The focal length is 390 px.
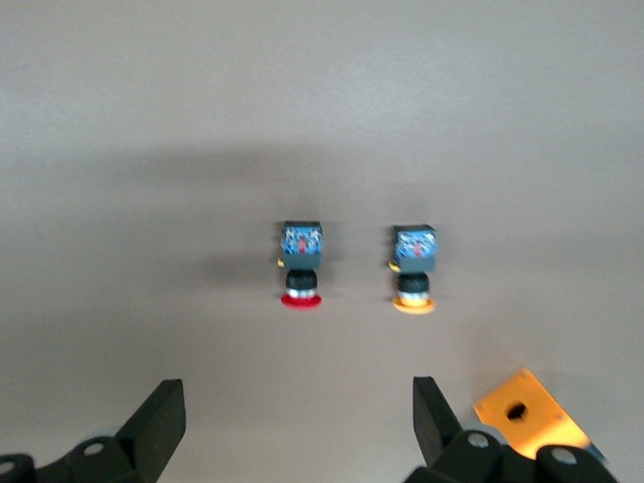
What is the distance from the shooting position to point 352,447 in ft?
1.423

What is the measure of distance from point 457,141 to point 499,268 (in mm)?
130

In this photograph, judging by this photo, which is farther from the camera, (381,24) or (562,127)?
(562,127)

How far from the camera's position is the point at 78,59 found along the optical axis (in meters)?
0.318

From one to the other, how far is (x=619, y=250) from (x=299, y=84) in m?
0.339

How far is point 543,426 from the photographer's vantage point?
0.348 meters

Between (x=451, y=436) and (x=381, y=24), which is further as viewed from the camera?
(x=381, y=24)

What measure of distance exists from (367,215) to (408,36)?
6.01 inches

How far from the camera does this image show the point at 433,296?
383 mm

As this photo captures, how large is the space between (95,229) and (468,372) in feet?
1.303

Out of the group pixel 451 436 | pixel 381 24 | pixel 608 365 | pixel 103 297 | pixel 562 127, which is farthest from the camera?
pixel 608 365

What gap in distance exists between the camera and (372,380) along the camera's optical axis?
1.344ft

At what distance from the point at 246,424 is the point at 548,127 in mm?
420

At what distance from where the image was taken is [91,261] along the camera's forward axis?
36.8cm

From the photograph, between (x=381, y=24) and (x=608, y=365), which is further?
(x=608, y=365)

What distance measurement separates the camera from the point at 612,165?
13.71 inches

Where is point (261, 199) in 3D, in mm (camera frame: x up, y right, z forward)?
(39, -57, 354)

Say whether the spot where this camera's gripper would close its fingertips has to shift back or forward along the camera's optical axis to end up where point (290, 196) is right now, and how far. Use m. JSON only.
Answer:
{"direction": "forward", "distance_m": 0.190}

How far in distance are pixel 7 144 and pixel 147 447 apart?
1.132 feet

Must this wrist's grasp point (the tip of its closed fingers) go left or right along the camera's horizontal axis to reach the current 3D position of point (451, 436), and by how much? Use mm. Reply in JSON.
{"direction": "right", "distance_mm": 48}

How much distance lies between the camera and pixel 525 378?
15.71 inches

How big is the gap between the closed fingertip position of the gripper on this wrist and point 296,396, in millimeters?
272

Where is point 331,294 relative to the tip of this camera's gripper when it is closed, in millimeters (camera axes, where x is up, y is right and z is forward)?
(10, 18, 217)

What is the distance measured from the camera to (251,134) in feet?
1.106

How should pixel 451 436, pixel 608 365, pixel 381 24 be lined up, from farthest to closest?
1. pixel 608 365
2. pixel 381 24
3. pixel 451 436

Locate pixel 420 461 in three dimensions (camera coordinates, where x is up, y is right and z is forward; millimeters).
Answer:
(-249, 109, 441)

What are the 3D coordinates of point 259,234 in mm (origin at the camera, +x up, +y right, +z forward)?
(8, -61, 363)
